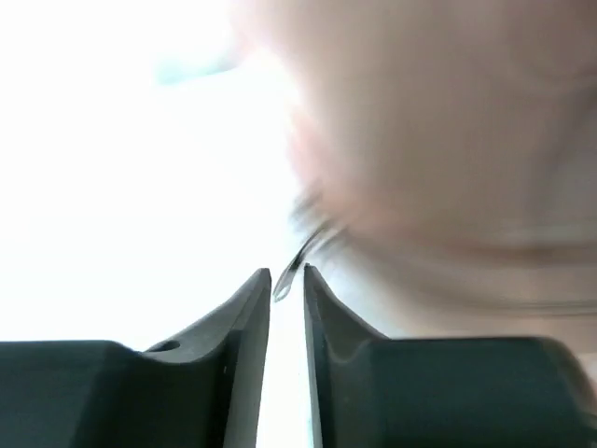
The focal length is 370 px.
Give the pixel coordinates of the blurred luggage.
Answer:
(420, 121)

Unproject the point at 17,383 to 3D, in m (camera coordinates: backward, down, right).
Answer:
(-0.032, 0.014, -0.025)

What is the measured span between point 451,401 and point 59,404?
1.41 inches

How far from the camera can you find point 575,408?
0.097ft

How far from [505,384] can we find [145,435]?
40 mm

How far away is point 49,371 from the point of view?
0.034 m

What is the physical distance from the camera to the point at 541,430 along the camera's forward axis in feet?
0.094

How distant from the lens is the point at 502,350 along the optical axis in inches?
1.29

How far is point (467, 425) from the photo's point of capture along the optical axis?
1.14 inches

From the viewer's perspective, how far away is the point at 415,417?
0.035m

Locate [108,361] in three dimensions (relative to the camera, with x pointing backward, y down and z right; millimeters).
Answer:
(-39, 14, -21)

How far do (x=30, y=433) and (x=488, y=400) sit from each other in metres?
0.039

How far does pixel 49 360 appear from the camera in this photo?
35mm

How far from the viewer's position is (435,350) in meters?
0.034
